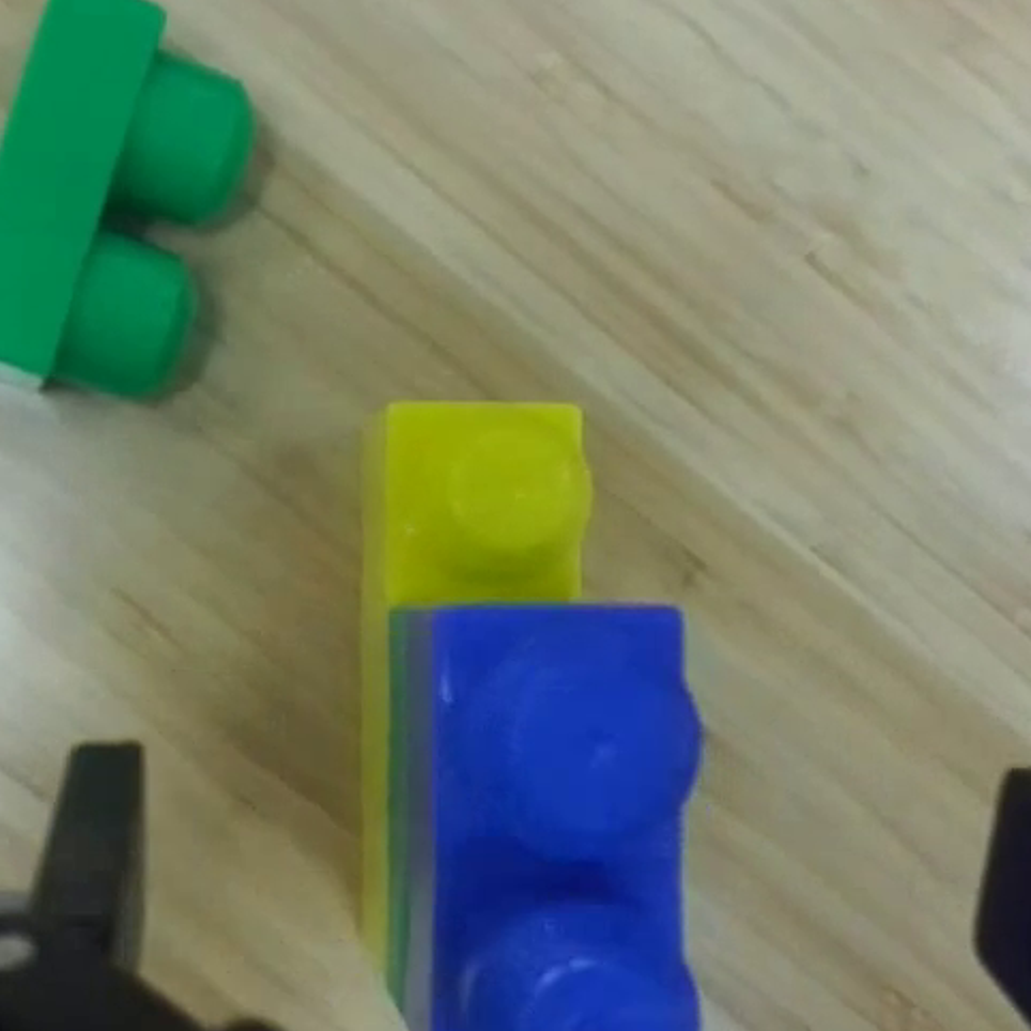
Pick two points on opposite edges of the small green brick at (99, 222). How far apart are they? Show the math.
True span ≈ 6.0 cm
Endpoints: (47, 380), (162, 37)
Span in the image = sqrt((162 - 47)^2 + (380 - 37)^2) = 362 px
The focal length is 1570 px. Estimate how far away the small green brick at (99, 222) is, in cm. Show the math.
Depth = focal length * true span / span in the image = 1570 * 6.0 / 362 = 26.0 cm
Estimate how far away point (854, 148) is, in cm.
29.0
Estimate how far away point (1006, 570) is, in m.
0.29
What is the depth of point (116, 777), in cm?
15.2
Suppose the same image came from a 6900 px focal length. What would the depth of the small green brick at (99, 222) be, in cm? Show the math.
Depth = focal length * true span / span in the image = 6900 * 6.0 / 362 = 114.4 cm
